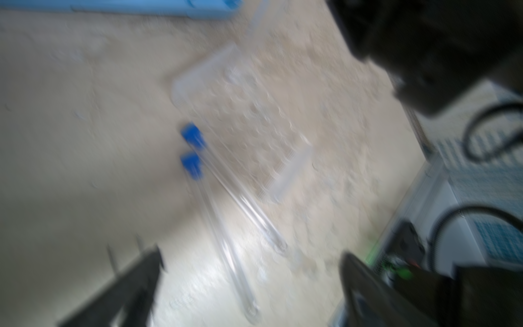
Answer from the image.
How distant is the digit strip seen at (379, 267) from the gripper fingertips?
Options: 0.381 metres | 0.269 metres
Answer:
0.269 metres
